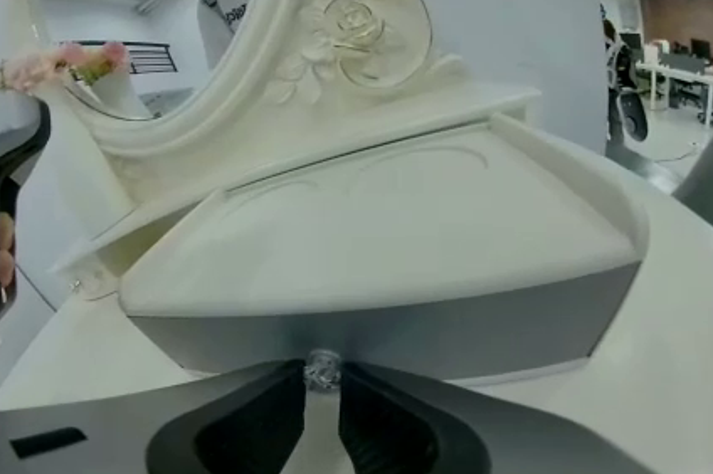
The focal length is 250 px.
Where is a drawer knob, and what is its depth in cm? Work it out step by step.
Location: (323, 370)
Edges: (321, 394), (324, 350)
Apparent size = sqrt((324 - 321)^2 + (394 - 350)^2) = 44 px
True size: about 1.6 cm
Distance = focal length * true size / apparent size = 250 * 1.6 / 44 = 9.1 cm
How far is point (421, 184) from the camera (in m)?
0.12
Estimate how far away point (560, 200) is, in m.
0.07
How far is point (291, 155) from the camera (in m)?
0.21
